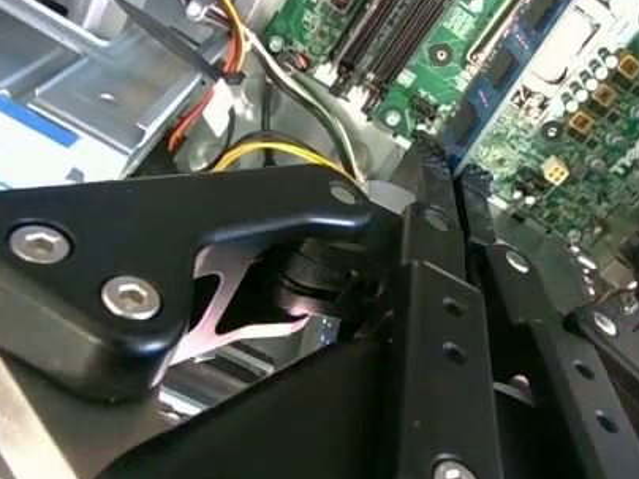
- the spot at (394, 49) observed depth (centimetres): 31
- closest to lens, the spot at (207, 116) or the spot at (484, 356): spot at (484, 356)
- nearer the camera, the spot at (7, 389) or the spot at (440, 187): spot at (7, 389)
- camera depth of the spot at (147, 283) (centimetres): 8
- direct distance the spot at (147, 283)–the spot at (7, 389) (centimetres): 2
